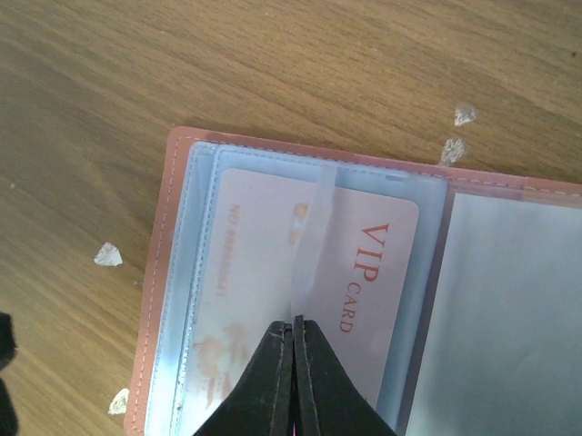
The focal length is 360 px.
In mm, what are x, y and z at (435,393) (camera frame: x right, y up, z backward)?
(36, -44, -89)

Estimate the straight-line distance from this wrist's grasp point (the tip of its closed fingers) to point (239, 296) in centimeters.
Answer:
1.9

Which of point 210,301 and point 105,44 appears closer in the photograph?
point 210,301

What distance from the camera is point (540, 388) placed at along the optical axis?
0.271 ft

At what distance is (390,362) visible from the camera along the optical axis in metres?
0.09

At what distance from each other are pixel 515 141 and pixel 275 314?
79 millimetres

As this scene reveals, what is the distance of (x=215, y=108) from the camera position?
0.12 meters

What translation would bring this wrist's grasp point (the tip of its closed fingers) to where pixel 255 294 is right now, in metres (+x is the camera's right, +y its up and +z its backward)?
(-0.011, 0.012, -0.003)

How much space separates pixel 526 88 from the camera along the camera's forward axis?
0.09m

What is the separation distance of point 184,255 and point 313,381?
0.188 feet

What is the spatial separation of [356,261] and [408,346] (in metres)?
0.03

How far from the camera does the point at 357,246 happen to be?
9.2cm

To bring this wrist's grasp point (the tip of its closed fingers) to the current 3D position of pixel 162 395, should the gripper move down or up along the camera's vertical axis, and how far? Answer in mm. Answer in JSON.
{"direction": "down", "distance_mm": 21}

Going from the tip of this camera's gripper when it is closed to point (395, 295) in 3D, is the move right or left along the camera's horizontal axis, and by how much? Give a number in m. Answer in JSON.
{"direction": "right", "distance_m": 0.026}

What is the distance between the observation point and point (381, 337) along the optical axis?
0.09 metres

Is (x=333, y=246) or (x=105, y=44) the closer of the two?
(x=333, y=246)

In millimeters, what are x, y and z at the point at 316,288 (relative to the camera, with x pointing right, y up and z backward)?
(7, -18, -95)

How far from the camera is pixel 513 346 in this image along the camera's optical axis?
3.29 inches

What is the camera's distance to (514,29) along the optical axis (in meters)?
0.09

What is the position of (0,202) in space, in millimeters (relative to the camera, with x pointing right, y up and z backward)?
(-115, 7, -139)

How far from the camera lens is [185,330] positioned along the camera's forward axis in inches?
4.09

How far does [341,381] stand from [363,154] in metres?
0.06

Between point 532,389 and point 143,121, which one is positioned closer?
point 532,389

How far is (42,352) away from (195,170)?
98mm
